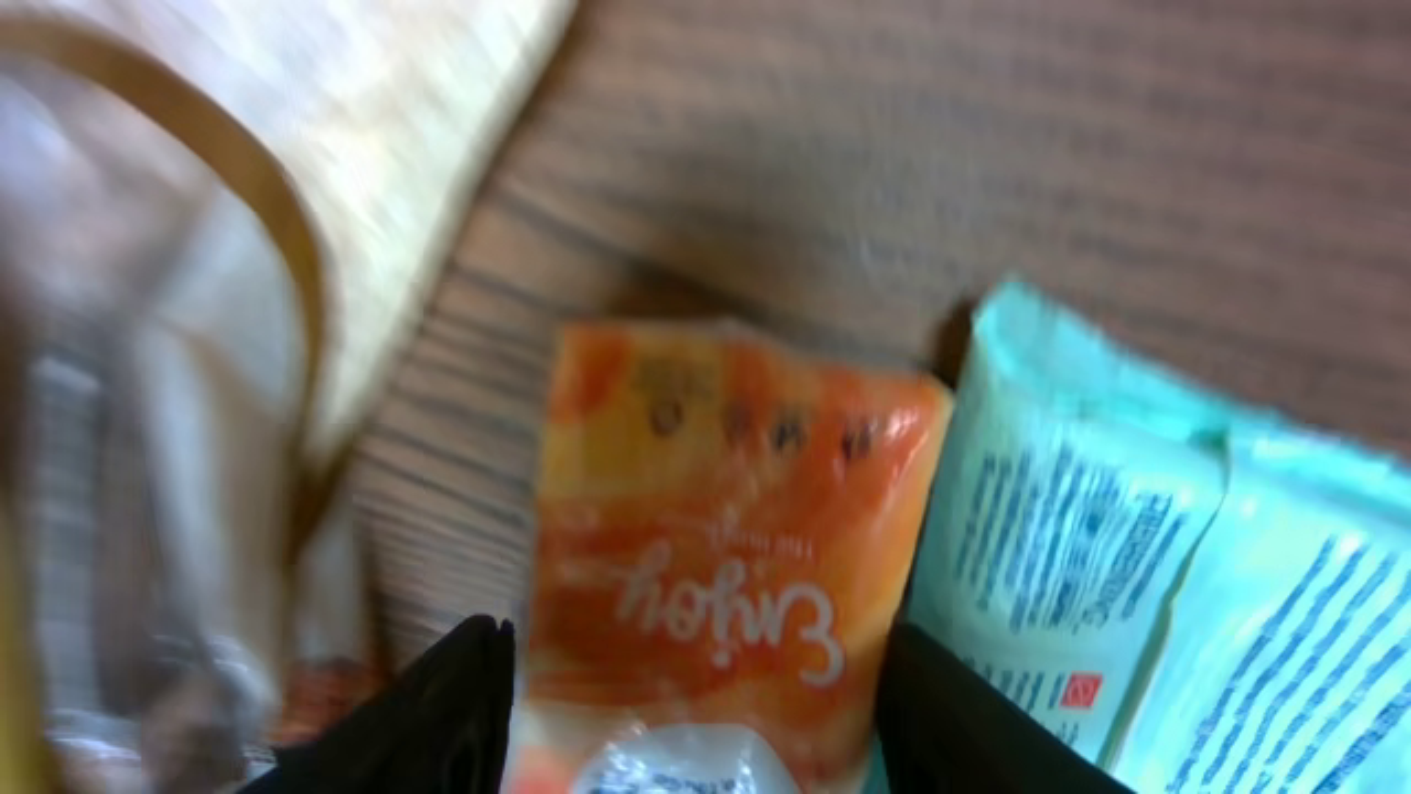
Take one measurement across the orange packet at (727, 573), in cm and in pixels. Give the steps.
True size ~ 4.4 cm
Opposite edges: (538, 552), (899, 592)
Apparent size = sqrt((899 - 538)**2 + (592 - 552)**2) = 363 px
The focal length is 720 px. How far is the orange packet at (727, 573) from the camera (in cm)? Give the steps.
Depth = focal length * true size / apparent size = 720 * 4.4 / 363 = 8.7 cm
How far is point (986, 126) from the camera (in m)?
0.109
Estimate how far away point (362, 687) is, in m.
0.116
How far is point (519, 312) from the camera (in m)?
0.117
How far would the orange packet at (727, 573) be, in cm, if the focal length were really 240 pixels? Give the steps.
Depth = focal length * true size / apparent size = 240 * 4.4 / 363 = 2.9 cm
